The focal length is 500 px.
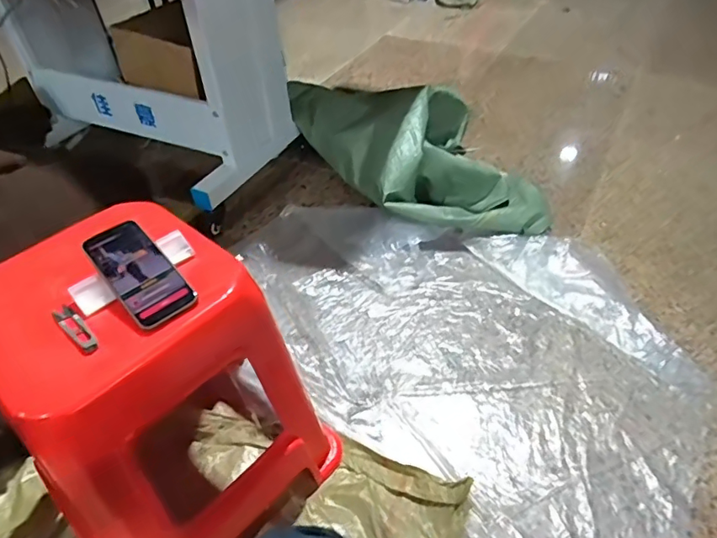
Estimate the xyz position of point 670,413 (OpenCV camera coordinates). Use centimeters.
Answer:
(65.4, 30.3, 105.6)

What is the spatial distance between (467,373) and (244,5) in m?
1.093

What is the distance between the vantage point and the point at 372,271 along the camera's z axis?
135.4 centimetres

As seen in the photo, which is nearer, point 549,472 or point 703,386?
point 549,472

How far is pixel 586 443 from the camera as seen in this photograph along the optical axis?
1006mm

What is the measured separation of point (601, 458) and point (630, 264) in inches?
24.87

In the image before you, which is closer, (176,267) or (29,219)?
(176,267)

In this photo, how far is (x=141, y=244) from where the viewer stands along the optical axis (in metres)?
0.648

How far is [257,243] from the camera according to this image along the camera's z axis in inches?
56.23

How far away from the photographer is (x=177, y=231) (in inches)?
27.14

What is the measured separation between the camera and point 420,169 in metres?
1.436

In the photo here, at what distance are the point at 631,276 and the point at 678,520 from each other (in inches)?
25.41

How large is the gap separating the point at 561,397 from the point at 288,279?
749 millimetres

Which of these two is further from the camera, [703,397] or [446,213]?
[446,213]

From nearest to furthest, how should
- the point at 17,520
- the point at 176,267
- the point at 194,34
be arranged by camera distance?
the point at 176,267, the point at 17,520, the point at 194,34

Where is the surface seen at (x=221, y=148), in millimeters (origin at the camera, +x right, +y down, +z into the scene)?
(-402, -355, 1481)

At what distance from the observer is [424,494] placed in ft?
3.014

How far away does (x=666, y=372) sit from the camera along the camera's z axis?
3.664ft

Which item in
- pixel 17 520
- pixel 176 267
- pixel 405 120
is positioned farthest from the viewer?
pixel 405 120

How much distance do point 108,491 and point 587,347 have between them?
1008 mm

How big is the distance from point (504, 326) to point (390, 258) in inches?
13.29

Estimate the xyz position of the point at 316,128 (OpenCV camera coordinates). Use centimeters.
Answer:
(-13.6, -45.9, 164.1)

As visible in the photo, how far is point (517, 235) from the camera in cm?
140.5
